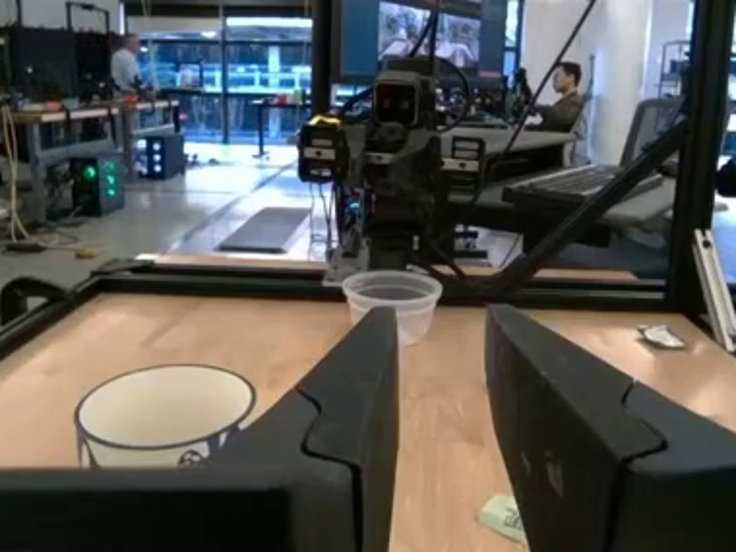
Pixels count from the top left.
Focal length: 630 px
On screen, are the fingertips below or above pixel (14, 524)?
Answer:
above
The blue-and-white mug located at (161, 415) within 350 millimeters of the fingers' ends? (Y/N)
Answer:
Y
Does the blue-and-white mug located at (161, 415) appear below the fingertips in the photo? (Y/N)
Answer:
Y
